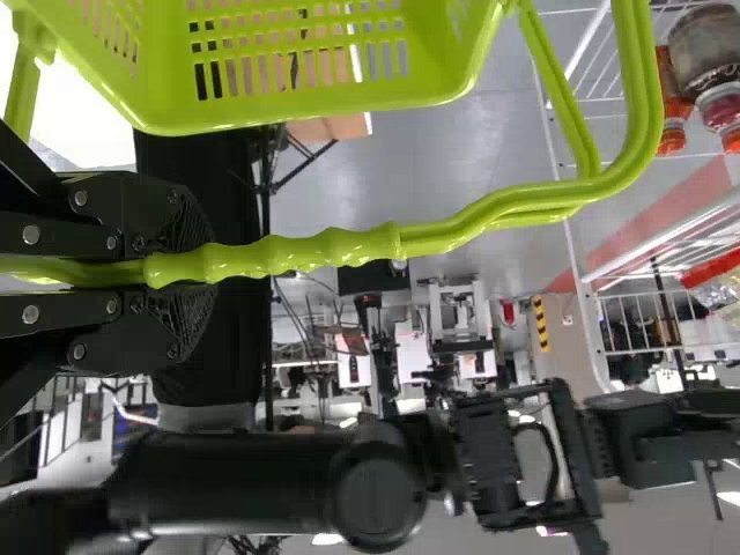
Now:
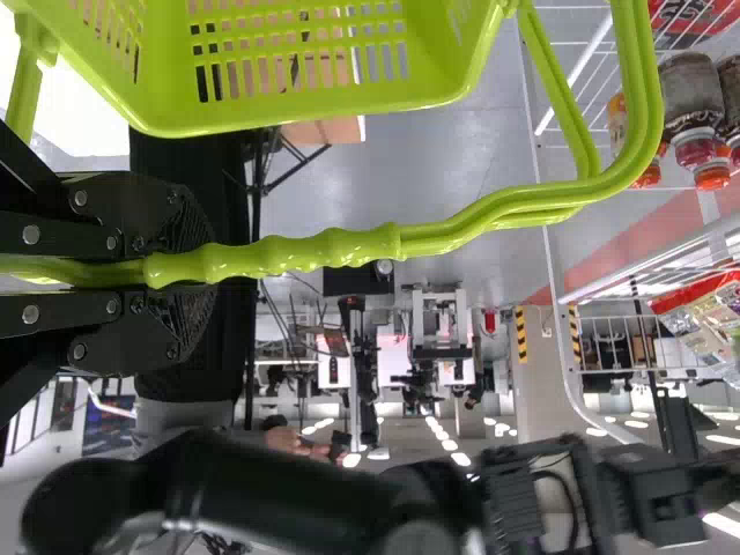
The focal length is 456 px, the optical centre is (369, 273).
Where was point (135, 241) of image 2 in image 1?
on the gripper
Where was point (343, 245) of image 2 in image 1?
moved
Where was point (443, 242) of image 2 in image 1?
moved
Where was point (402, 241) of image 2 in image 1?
moved
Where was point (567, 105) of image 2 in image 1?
moved
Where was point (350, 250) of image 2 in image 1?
moved
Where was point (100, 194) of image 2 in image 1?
on the gripper
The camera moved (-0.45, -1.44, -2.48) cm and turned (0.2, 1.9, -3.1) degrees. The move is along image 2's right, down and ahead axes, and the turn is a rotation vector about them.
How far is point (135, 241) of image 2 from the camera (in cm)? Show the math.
In image 1: it moves with the camera, so can't triangulate
Depth by eye ~ 16.5 cm
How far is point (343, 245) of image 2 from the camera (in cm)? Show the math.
In image 1: it moved, so can't triangulate
Depth by eye ~ 16.8 cm
